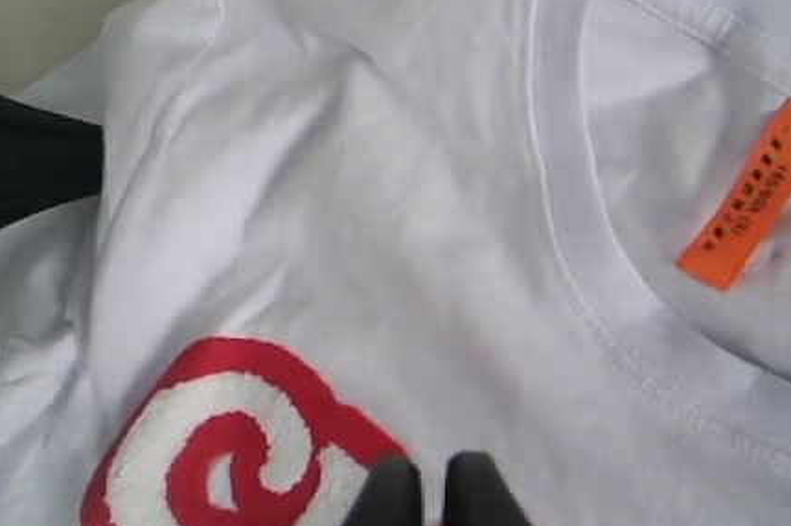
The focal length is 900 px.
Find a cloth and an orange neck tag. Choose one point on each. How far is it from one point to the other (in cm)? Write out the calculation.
Cloth: pixel (418, 164), depth ≈ 27.5 cm
Orange neck tag: pixel (790, 146), depth ≈ 23.5 cm
Difference across the image ≈ 9.7 cm
Depth difference = 27.5 − 23.5 = 4.0 cm
Straight-line distance = √(difference across the image² + depth difference²) = √(9.7² + 4.0²) = 10.5 cm
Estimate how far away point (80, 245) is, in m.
0.33
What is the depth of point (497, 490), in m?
0.10
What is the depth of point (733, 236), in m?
0.23
